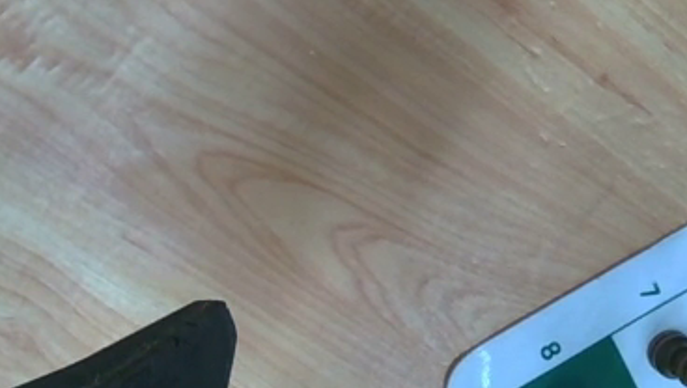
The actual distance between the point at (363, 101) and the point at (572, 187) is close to 69 mm.
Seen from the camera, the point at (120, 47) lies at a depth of 226 mm.
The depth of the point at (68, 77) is 226 mm.
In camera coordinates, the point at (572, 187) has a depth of 241 mm.
